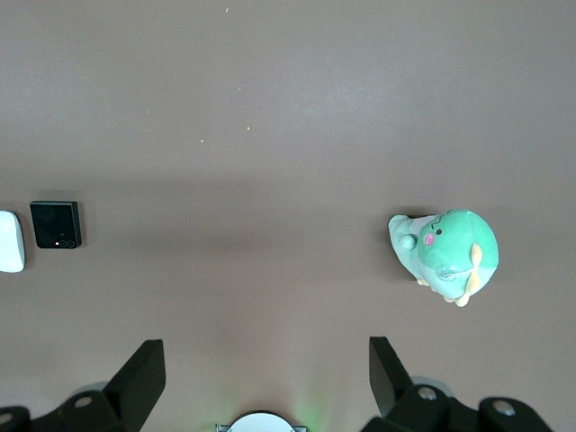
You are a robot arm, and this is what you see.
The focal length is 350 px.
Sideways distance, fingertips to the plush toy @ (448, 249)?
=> 22.2 centimetres to the right
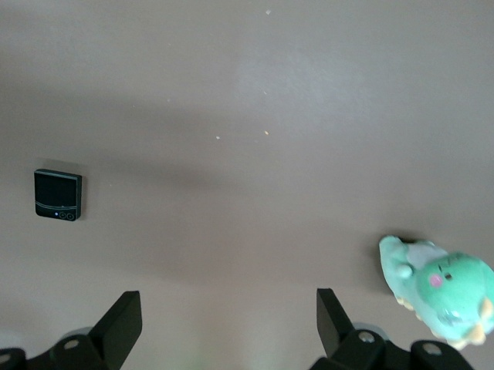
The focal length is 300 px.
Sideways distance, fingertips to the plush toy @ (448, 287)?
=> 28.4 centimetres to the right
